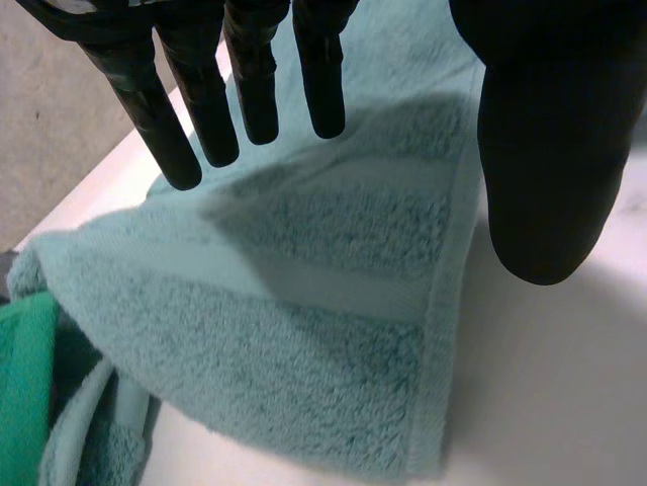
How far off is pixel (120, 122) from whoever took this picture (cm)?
~62.3 cm.

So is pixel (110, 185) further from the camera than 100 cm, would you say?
No.

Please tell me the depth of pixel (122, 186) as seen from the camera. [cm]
~45.5 cm.

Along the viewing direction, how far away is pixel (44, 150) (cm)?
~58.7 cm.

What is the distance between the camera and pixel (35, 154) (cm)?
~58.3 cm.

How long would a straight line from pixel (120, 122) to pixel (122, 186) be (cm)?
~22.9 cm.

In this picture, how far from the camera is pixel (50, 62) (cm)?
~55.1 cm.

